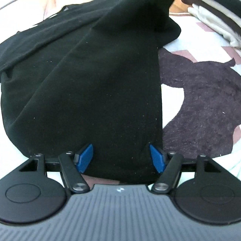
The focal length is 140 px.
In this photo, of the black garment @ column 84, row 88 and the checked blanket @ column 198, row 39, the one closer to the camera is the black garment.
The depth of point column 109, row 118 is 165 mm.
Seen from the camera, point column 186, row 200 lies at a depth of 50 mm.
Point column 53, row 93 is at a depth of 163 mm.
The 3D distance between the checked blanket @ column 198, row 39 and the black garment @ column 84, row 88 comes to 334 mm.
